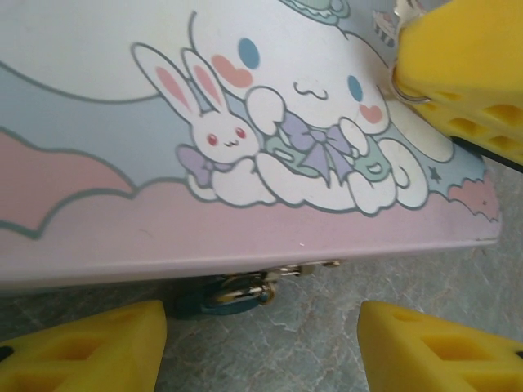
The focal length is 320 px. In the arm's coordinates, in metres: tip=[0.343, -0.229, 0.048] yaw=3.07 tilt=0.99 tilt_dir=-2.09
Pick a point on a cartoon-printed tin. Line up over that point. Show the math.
Cartoon-printed tin: pixel (246, 220)
Where the gripper would land: (209, 319)
Gap right in the picture: about -0.027 m (measured in the arm's xy plane; from this camera angle, the point appears right of the landing spot)
Gap up in the picture: about 0.014 m
Picture right, in the arm's axes = (cos(yaw), sin(yaw)) = (cos(3.07), sin(3.07)) = (-0.997, 0.072)
Picture up, in the arm's axes = (-sin(yaw), cos(yaw)) = (-0.072, -0.997)
Move = gap right * picture right + gap up * picture up = -0.027 * (-0.997, 0.072) + 0.014 * (-0.072, -0.997) = (0.026, -0.016) m
Target = tip + move = (0.343, -0.229) + (0.026, -0.016) = (0.369, -0.245) m
Distance to move = sqrt(0.026^2 + (-0.016)^2) = 0.031 m
Lined up already (within 0.02 m)? 0.031 >= 0.02, so no
